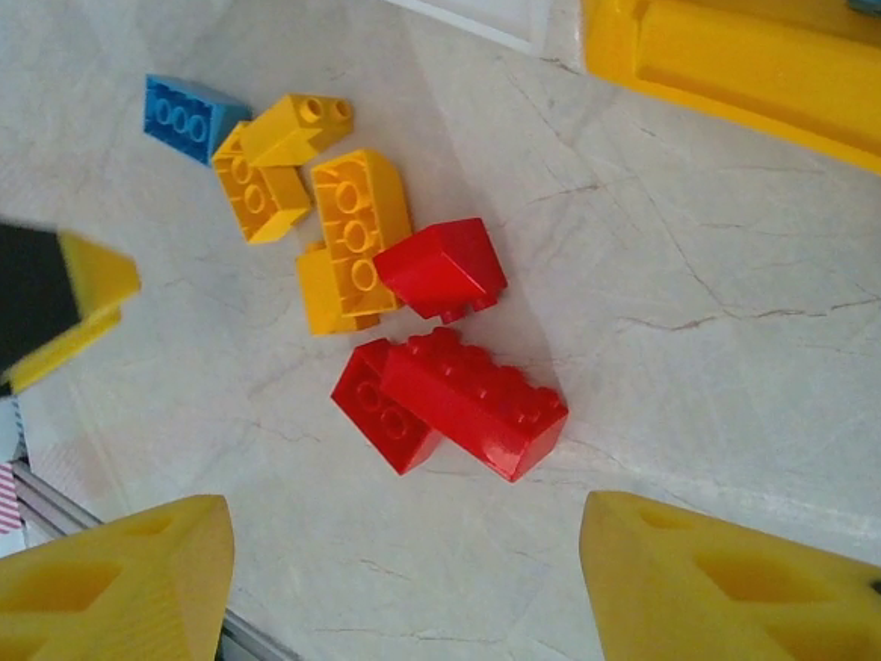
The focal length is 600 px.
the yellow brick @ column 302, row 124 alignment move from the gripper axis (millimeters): left 39 / up 30
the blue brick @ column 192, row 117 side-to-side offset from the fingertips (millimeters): left 104
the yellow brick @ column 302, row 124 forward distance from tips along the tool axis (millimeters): 176
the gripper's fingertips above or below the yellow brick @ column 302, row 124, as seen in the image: below
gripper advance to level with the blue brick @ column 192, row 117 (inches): 9
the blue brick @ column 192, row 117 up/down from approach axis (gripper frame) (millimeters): up 24
